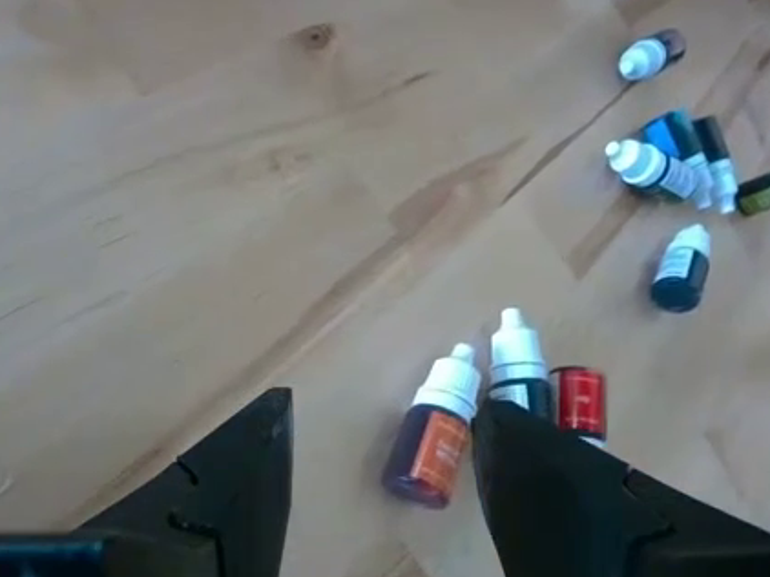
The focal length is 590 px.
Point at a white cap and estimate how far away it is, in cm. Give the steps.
Location: (449, 391)
Opposite edges: (431, 371), (478, 386)
Span in pixels = sqrt((478 - 431)**2 + (386 - 371)**2) = 49 px
Real span ~ 1.5 cm
Depth = focal length * real span / span in pixels = 590 * 1.5 / 49 = 18.1 cm
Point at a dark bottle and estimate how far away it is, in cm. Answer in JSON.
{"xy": [681, 278], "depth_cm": 26.1}
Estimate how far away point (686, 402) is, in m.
0.279
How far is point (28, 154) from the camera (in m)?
0.148
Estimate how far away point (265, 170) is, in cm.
18.6
